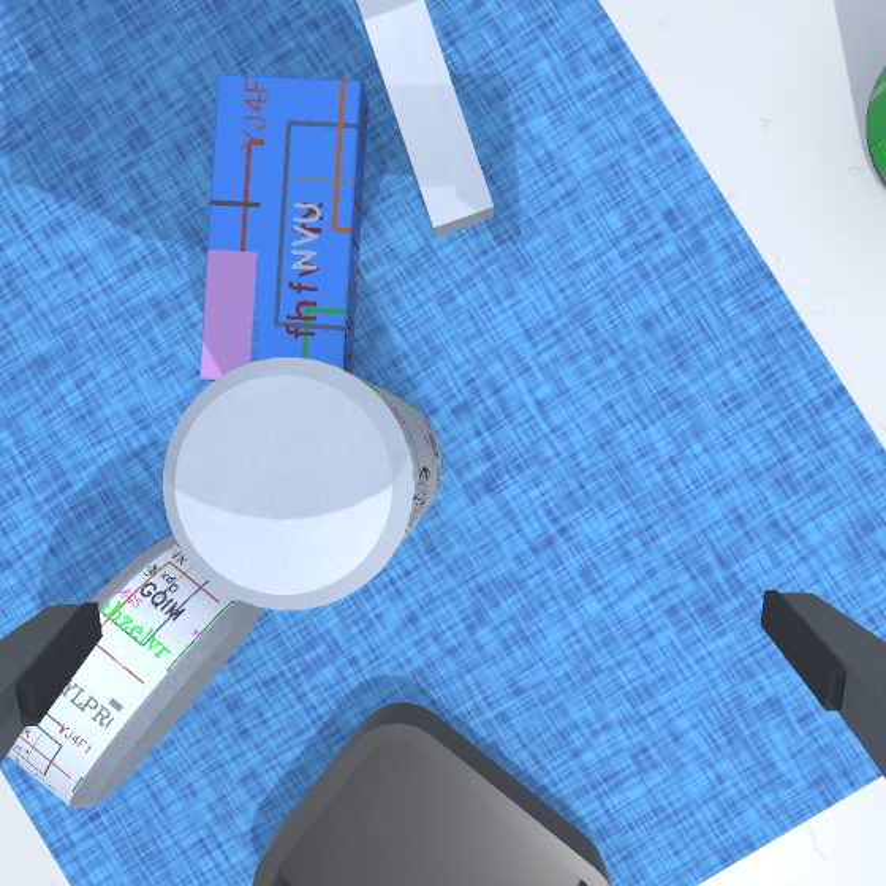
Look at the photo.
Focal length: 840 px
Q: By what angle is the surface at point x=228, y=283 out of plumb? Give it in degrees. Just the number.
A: 90
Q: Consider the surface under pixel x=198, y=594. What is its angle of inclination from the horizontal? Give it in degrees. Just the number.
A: 59
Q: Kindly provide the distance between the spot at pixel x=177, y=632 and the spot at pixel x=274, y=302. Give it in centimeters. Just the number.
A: 11.4
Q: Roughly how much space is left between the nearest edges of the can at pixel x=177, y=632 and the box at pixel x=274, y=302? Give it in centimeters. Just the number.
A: 5.2
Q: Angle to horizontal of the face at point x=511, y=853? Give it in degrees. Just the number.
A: 0
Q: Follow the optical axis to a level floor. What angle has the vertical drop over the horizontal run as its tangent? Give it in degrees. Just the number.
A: 87
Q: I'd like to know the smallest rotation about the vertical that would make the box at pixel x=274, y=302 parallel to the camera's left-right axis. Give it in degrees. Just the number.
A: 86
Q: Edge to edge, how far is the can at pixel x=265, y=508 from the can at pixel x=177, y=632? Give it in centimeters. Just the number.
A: 2.0
